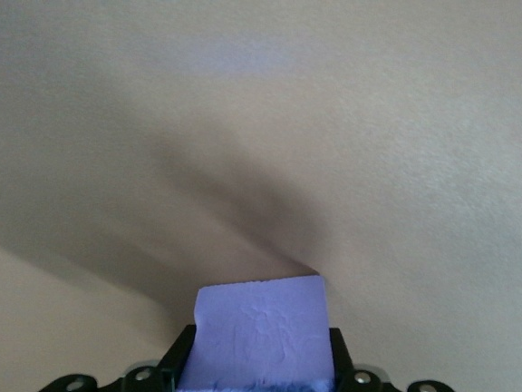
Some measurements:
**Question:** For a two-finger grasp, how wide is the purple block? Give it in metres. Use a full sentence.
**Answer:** The purple block has a width of 0.053 m.

